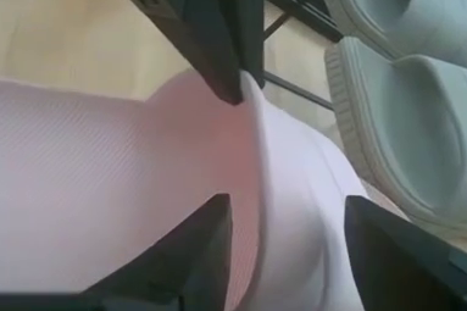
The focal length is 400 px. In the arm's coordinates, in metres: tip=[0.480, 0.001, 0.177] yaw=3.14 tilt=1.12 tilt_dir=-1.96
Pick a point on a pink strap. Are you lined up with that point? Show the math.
Pink strap: at (299, 227)
Going straight down, the gripper lands at: (281, 219)
Error right in the picture: about 0.006 m
Error up in the picture: about -0.001 m
Picture right, in the arm's axes = (cos(yaw), sin(yaw)) = (cos(3.14), sin(3.14)) = (-1.000, 0.002)
Picture up, in the arm's axes = (-sin(yaw), cos(yaw)) = (-0.002, -1.000)
Move = error right * picture right + error up * picture up = 0.006 * (-1.000, 0.002) + (-0.001) * (-0.002, -1.000) = (-0.006, 0.001) m
Target = tip + move = (0.480, 0.001) + (-0.006, 0.001) = (0.474, 0.002) m
Distance to move = sqrt((-0.006)^2 + 0.001^2) = 0.006 m
Lined up (within 0.02 m)? 0.006 < 0.02, so yes
